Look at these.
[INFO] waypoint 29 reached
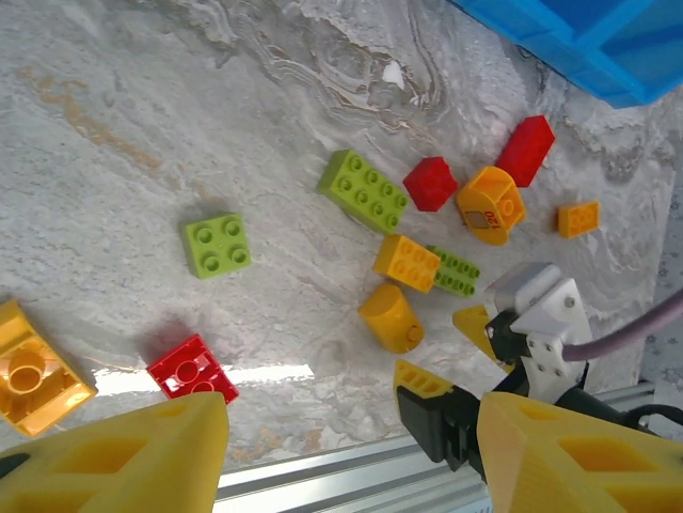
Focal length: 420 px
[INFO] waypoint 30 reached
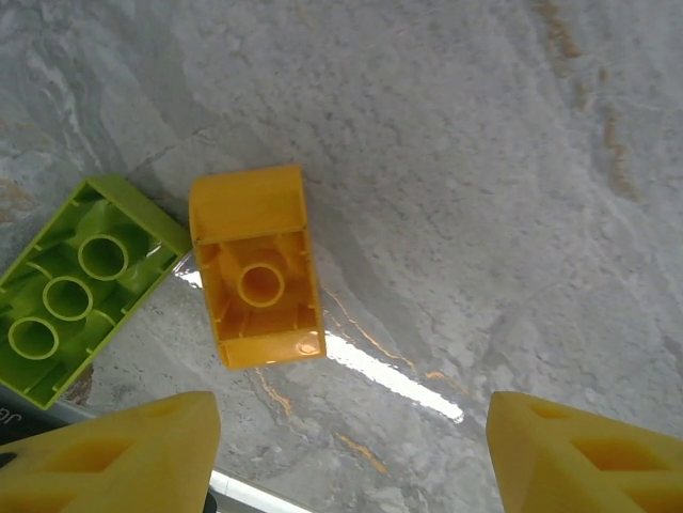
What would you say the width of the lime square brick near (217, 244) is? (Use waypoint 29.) 3.4 cm
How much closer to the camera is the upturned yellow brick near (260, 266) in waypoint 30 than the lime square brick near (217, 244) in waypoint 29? 11.6 cm
